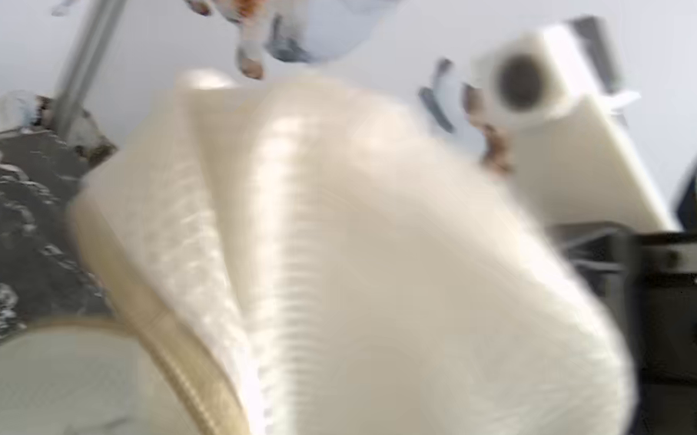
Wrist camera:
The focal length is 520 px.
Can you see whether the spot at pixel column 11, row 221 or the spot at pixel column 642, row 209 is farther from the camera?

The spot at pixel column 11, row 221.

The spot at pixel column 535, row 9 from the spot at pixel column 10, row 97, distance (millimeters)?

676 mm.

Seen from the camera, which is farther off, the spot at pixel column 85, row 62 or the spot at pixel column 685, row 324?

The spot at pixel column 85, row 62.

